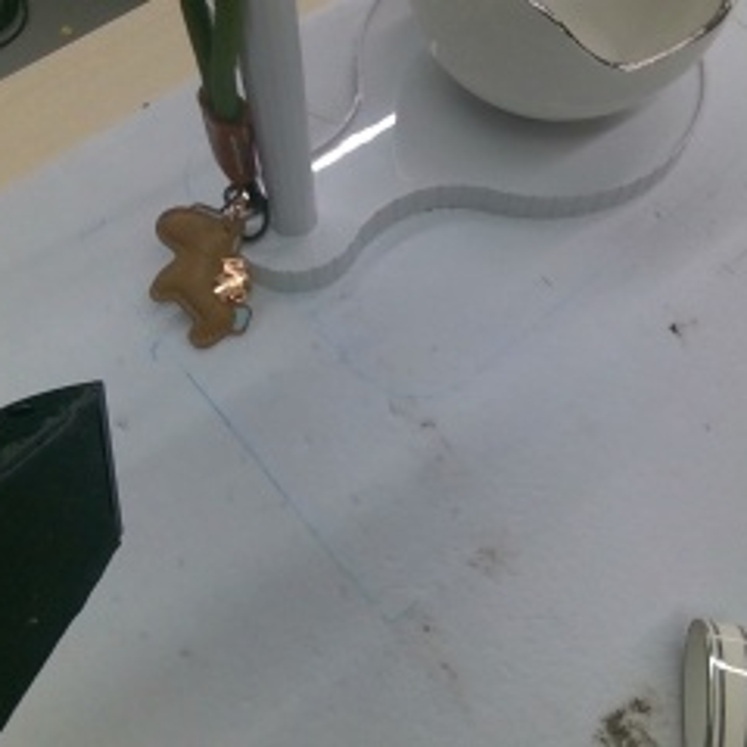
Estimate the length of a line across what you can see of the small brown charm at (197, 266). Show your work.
Physical span ≈ 5.7 cm
Endpoints: (193, 206), (204, 346)
Span in pixels = √((204 - 193)² + (346 - 206)²) = 140 px
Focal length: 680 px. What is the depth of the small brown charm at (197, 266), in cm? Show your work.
Distance from the camera = focal length · physical span / span in pixels = 680 · 5.7 / 140 = 27.7 cm
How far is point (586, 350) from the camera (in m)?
0.281
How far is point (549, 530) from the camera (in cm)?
25.3
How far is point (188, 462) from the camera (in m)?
0.262
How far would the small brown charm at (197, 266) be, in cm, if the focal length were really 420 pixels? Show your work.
Distance from the camera = focal length · physical span / span in pixels = 420 · 5.7 / 140 = 17.1 cm
